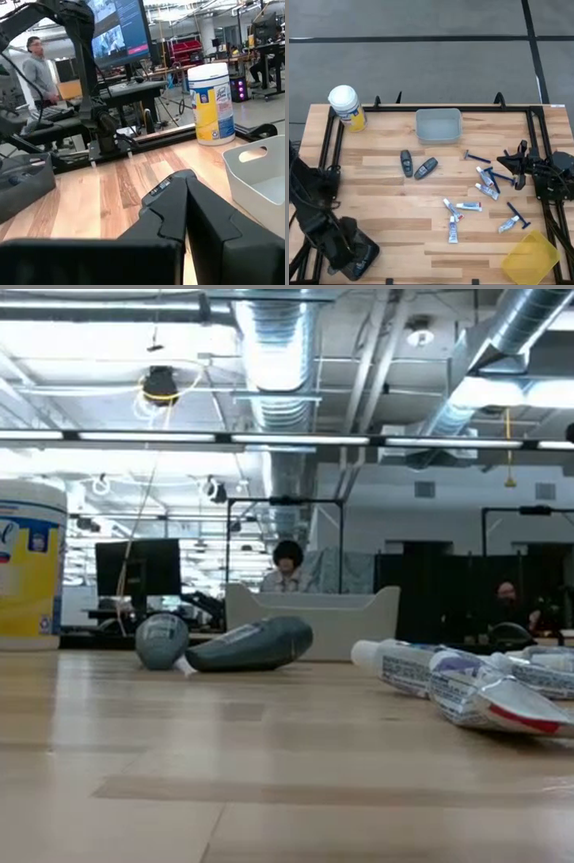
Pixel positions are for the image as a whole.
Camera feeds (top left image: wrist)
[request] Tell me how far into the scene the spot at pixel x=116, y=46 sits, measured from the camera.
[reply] roughly 114.5 centimeters
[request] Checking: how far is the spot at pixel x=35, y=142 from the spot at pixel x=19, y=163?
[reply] roughly 39.1 centimeters
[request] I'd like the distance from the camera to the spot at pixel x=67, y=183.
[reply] roughly 65.2 centimeters
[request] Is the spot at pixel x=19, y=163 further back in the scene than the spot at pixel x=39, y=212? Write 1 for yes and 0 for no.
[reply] 1
